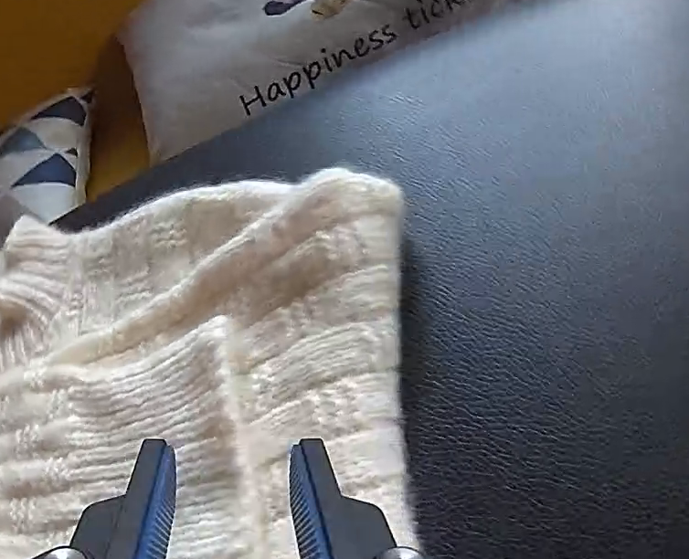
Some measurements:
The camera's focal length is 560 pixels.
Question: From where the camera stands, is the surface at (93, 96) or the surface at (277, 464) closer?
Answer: The surface at (277, 464)

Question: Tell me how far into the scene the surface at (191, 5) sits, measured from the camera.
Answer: Approx. 57 cm

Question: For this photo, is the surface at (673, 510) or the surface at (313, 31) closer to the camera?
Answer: The surface at (673, 510)

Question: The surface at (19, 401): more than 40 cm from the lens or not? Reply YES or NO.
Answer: NO

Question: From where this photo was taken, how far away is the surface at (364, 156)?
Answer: Approx. 24 cm

